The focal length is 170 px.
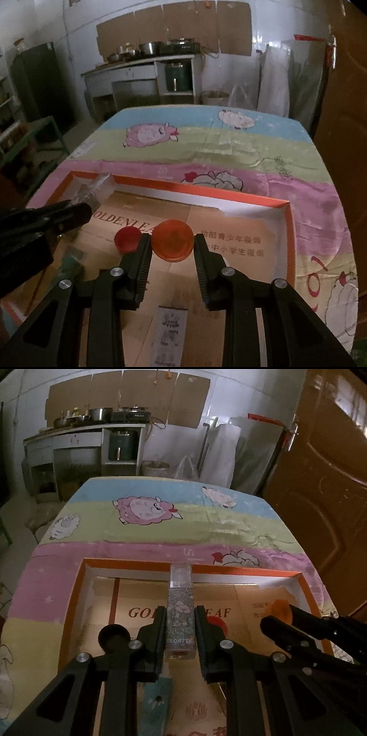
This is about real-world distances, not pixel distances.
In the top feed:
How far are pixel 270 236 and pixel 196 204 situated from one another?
91 mm

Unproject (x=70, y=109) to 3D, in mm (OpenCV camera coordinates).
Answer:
(-1713, -1168, 2087)

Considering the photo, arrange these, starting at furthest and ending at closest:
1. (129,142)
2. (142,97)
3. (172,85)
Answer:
(142,97) → (172,85) → (129,142)

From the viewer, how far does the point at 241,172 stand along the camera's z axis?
0.799 feet

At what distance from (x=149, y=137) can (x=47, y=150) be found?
6.242 ft

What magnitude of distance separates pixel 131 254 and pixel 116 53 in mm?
2310

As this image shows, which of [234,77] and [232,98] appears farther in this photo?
[234,77]

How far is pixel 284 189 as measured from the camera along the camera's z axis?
0.217m

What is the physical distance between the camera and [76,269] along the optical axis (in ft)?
0.464

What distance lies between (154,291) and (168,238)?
66 millimetres

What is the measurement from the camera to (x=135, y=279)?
0.233 ft

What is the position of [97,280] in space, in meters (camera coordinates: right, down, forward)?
(-0.041, 0.045, 0.065)

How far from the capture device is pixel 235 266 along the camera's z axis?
0.146 m

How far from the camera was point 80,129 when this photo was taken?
1999mm

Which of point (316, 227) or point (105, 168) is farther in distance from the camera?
point (105, 168)

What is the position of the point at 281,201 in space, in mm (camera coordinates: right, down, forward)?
(103, 18, 162)

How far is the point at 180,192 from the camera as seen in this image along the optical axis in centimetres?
19.5

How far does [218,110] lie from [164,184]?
306 millimetres

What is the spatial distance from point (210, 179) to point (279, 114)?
1.137m

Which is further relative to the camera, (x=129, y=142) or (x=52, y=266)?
(x=129, y=142)

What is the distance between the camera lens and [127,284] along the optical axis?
0.070 metres

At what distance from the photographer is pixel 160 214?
0.198m

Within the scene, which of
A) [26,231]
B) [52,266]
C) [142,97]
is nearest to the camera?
[26,231]
